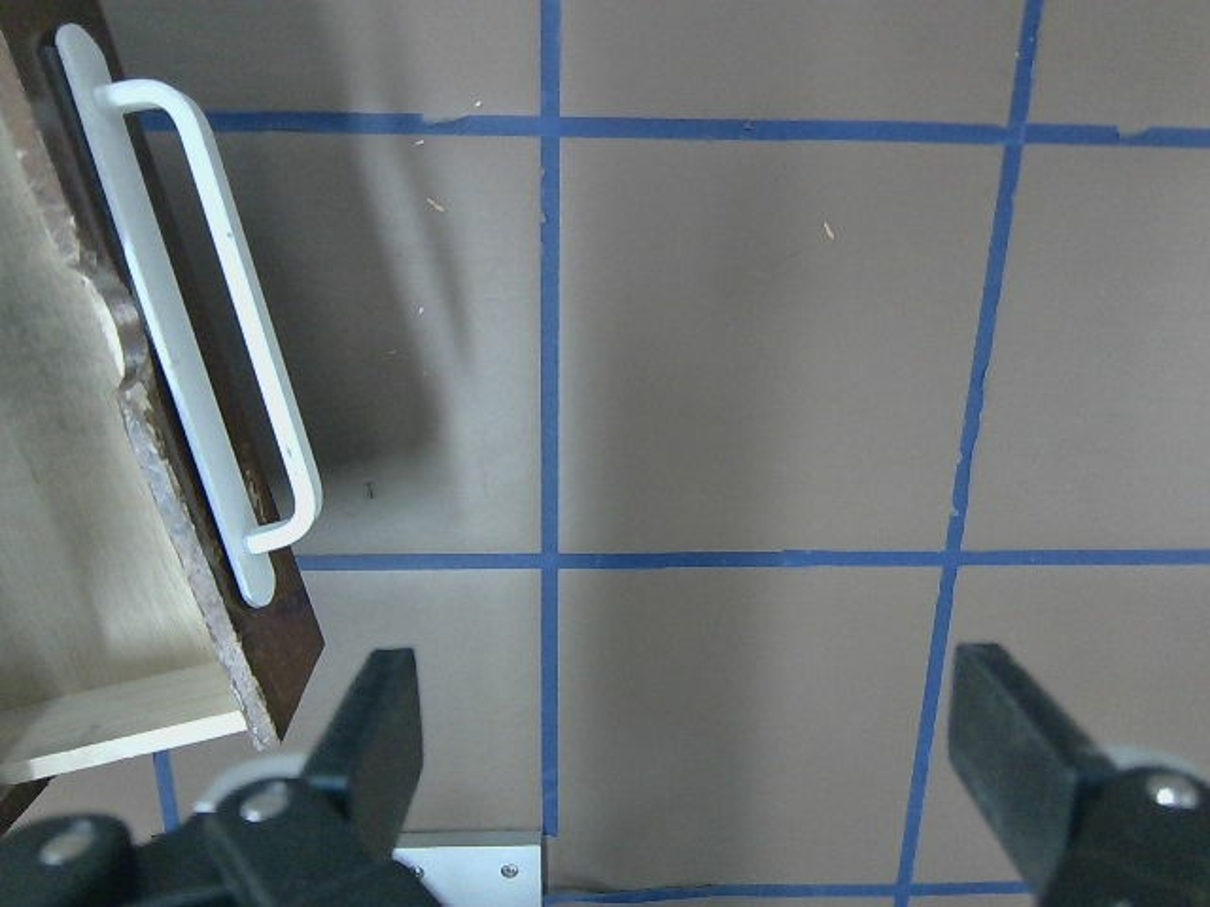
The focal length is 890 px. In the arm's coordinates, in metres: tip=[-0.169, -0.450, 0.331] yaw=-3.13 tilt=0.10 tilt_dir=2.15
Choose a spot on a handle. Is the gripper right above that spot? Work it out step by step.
Handle: at (103, 99)
Going straight down, the gripper lands at: (622, 348)
Offset right in the image ≈ -0.171 m
Offset up in the image ≈ 0.114 m
Image right, in the arm's axes = (cos(yaw), sin(yaw)) = (cos(-3.13), sin(-3.13)) = (-1.000, -0.012)
Image up, in the arm's axes = (-sin(yaw), cos(yaw)) = (0.012, -1.000)
Move = offset right * image right + offset up * image up = -0.171 * (-1.000, -0.012) + 0.114 * (0.012, -1.000) = (0.172, -0.112) m
New position = tip + move = (-0.169, -0.450) + (0.172, -0.112) = (0.003, -0.562) m
Distance to move = sqrt(0.172^2 + (-0.112)^2) = 0.205 m
Lined up (within 0.02 m)? 0.205 >= 0.02, so no
